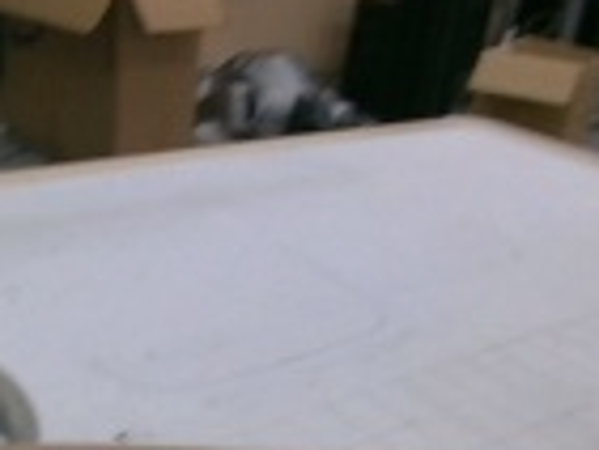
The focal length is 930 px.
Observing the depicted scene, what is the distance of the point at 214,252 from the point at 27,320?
0.12 metres

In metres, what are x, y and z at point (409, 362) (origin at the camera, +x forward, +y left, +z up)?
(0.384, -0.044, -0.057)

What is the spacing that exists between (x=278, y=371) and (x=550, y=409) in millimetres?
104

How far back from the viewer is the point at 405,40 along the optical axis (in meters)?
1.66

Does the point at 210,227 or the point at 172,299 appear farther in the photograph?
the point at 210,227

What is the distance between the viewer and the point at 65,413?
311 millimetres

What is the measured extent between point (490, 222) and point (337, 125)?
7.000 feet

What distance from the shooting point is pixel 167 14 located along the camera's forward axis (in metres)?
2.31

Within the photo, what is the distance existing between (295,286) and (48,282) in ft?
0.38

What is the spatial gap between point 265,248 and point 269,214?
4.9 cm

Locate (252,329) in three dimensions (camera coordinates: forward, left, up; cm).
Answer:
(39.3, 2.1, -4.4)

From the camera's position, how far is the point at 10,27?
2620 mm

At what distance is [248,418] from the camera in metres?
0.33

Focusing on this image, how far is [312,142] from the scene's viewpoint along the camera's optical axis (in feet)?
2.24

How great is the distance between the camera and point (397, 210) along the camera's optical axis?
56.6 centimetres

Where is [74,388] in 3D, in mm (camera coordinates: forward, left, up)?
(327, 82, -60)

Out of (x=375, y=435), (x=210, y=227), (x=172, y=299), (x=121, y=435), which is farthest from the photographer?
(x=210, y=227)

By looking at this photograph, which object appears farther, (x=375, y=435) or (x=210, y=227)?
(x=210, y=227)

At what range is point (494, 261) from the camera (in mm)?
508

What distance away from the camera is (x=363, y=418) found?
339 millimetres

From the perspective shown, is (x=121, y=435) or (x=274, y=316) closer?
(x=121, y=435)

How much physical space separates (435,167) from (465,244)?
14.4 cm

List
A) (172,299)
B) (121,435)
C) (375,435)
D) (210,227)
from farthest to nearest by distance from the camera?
(210,227) > (172,299) > (375,435) > (121,435)
